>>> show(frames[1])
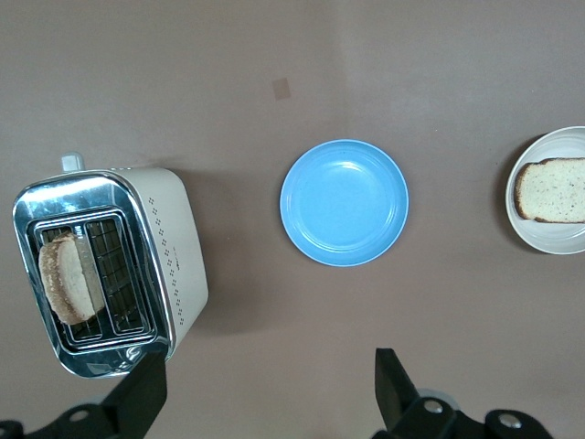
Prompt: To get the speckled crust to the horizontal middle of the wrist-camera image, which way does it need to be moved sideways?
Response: right

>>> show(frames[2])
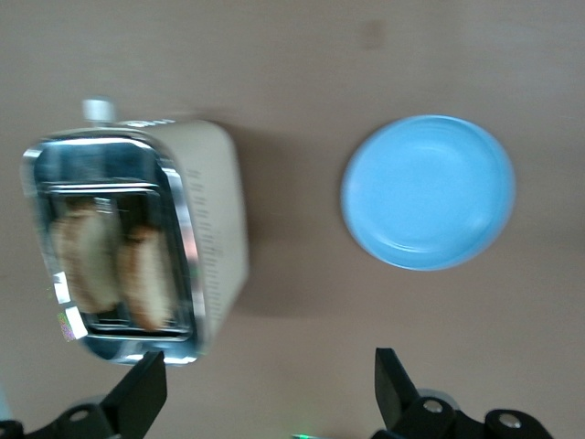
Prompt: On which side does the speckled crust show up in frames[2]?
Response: left

